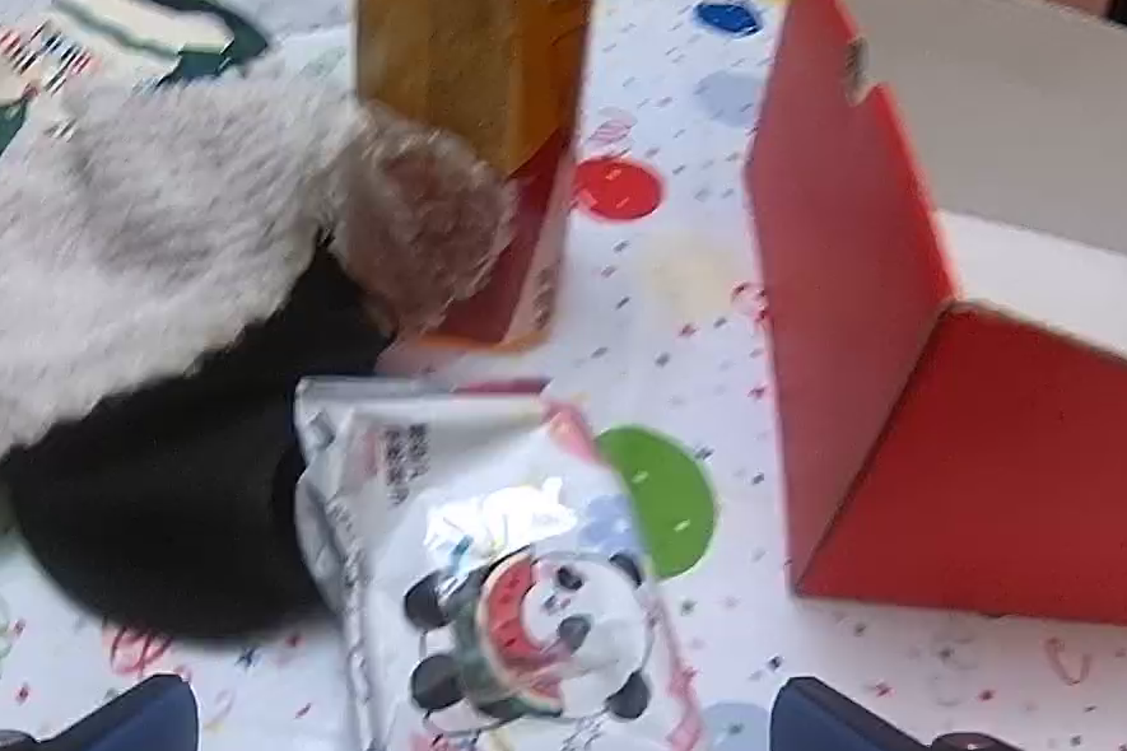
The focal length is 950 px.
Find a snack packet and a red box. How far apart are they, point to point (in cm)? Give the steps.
Snack packet: at (534, 743), depth: about 18.9 cm
Red box: at (1107, 359), depth: about 15.7 cm
Difference in the image plane: about 13.6 cm
Depth difference = 18.9 - 15.7 = 3.2 cm
Straight-line distance = sqrt(difference in the image plane^2 + depth difference^2) = sqrt(13.6^2 + 3.2^2) = 14.0 cm
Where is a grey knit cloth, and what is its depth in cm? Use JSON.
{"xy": [124, 243], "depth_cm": 25.5}
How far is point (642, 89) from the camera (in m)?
0.409
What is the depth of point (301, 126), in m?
0.223
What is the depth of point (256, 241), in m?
0.234
